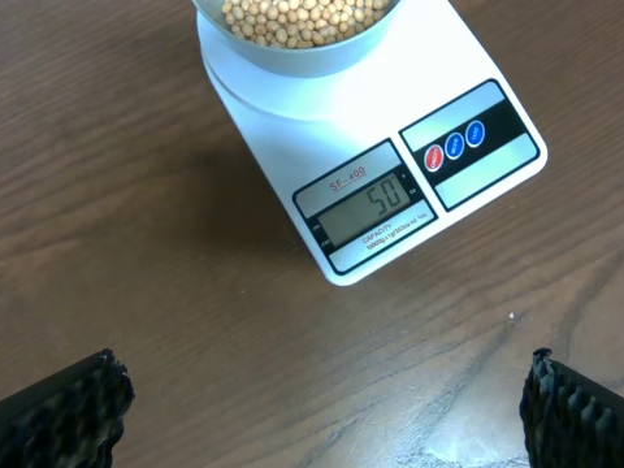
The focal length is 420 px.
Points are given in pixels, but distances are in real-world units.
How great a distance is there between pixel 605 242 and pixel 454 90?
0.128 metres

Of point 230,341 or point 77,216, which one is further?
point 77,216

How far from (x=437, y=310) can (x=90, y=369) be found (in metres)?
0.200

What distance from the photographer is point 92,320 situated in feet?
0.866

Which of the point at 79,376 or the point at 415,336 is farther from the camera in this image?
the point at 415,336

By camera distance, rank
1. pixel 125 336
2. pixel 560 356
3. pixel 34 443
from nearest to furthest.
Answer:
pixel 34 443, pixel 560 356, pixel 125 336

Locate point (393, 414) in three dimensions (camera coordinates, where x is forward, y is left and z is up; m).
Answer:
(0.239, -0.047, -0.103)

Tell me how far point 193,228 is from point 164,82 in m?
0.103

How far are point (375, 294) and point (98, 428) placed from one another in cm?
18.2

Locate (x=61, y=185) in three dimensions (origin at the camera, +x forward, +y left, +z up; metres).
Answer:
(0.281, 0.164, 0.032)

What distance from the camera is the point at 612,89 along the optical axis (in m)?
0.260

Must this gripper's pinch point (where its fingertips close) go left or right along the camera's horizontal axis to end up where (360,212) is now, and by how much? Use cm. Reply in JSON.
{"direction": "right", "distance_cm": 2.5}

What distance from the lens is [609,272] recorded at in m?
0.241

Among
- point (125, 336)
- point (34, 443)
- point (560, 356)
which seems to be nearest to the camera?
point (34, 443)

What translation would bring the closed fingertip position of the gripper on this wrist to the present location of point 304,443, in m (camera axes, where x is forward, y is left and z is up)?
(0.146, 0.007, -0.086)

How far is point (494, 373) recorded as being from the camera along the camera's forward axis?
238 millimetres

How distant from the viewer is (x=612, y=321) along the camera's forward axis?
0.237 meters

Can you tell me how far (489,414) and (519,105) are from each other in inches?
7.06

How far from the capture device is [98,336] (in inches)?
10.31

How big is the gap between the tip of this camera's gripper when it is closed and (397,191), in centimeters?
16.5

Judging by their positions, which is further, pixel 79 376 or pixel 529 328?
pixel 529 328

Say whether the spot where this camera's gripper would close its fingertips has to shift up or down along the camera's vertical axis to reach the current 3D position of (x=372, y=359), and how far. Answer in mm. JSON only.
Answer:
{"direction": "down", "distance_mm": 39}

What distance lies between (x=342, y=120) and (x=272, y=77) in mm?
46

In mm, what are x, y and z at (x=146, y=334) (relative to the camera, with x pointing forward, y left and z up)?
(260, 100, -61)

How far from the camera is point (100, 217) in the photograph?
275 mm

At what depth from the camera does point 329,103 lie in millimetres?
237

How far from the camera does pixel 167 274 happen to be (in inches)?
10.43
